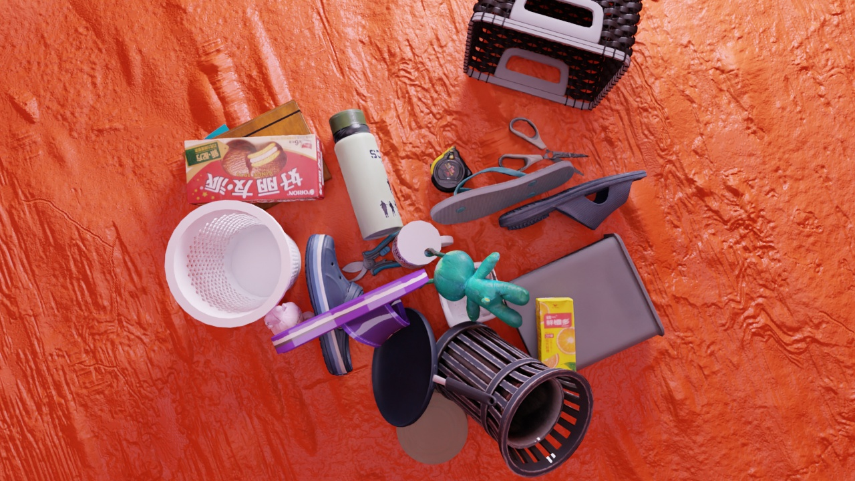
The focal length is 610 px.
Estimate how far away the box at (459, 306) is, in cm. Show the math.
Edges: (479, 261), (479, 321)
Actual size parallel to the image plane ~ 10.3 cm
Size in pixels = 321 - 261 = 60 px
Depth = focal length * actual size / size in pixels = 610 * 10.3 / 60 = 104.7 cm
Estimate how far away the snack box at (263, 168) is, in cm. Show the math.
Edges: (186, 174), (323, 167)
Actual size parallel to the image plane ~ 24.6 cm
Size in pixels = sqrt((323 - 186)**2 + (174 - 167)**2) = 137 px
Depth = focal length * actual size / size in pixels = 610 * 24.6 / 137 = 109.5 cm
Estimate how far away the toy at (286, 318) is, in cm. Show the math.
Edges: (272, 332), (313, 312)
Actual size parallel to the image plane ~ 8.1 cm
Size in pixels = sqrt((313 - 272)**2 + (332 - 312)**2) = 46 px
Depth = focal length * actual size / size in pixels = 610 * 8.1 / 46 = 107.4 cm
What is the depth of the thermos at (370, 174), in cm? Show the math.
Edges: (342, 110), (384, 237)
Actual size parallel to the image plane ~ 23.8 cm
Size in pixels = sqrt((384 - 342)**2 + (237 - 110)**2) = 134 px
Depth = focal length * actual size / size in pixels = 610 * 23.8 / 134 = 108.3 cm
